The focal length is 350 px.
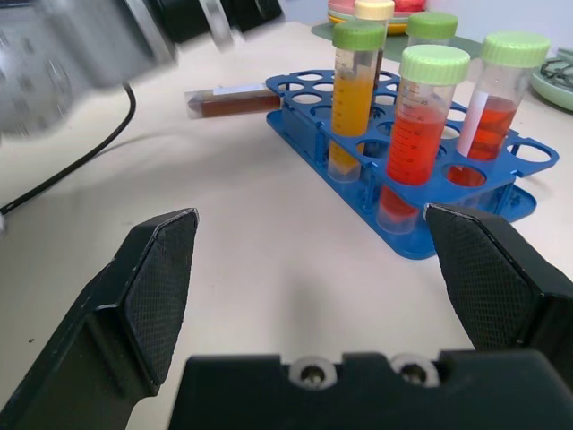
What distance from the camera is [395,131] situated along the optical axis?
0.683 ft

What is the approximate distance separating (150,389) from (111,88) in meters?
0.17

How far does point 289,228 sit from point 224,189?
0.227ft

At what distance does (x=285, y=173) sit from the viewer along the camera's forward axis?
29.9cm

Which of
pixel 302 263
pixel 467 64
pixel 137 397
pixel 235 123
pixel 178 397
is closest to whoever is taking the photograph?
pixel 178 397

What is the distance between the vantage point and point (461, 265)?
8.4cm

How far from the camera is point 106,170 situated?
300mm

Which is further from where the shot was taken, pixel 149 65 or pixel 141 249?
pixel 149 65

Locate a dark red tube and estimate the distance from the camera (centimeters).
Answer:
(236,99), 38.7 centimeters

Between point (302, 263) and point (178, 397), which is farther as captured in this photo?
point (302, 263)

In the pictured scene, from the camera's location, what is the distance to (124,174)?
0.30 meters

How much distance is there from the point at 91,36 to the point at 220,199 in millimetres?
132

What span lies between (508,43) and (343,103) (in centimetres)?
10.2

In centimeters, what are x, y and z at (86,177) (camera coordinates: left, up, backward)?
(16.3, 3.0, -29.3)

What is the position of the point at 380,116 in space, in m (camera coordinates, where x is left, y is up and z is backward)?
(-0.080, 0.080, -0.289)

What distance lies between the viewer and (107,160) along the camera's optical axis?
0.31 metres

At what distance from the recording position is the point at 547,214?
252mm

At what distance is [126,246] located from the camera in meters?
0.07
